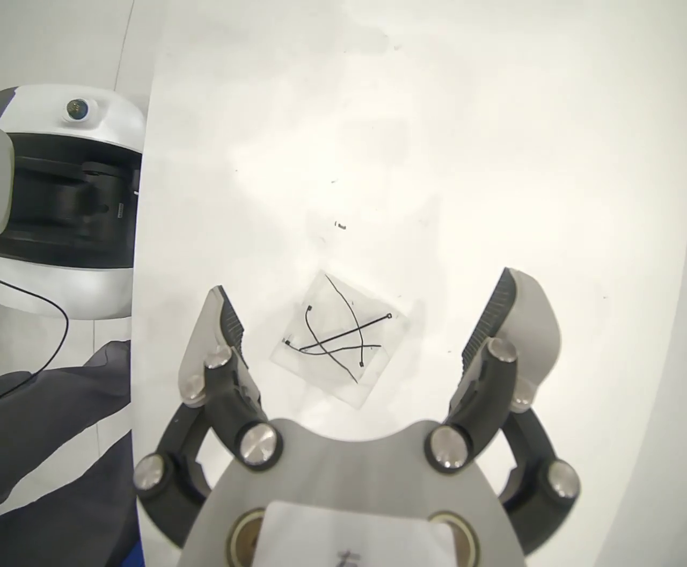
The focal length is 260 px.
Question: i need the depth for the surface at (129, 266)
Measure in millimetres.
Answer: Approximately 594 millimetres

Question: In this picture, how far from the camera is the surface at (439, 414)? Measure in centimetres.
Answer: Approximately 25.9 centimetres

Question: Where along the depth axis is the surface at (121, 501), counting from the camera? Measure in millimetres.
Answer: Approximately 418 millimetres

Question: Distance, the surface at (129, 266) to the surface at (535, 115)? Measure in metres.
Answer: Approximately 0.820 metres

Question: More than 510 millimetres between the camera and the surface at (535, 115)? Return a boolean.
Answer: False

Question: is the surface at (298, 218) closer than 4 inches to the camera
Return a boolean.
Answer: False

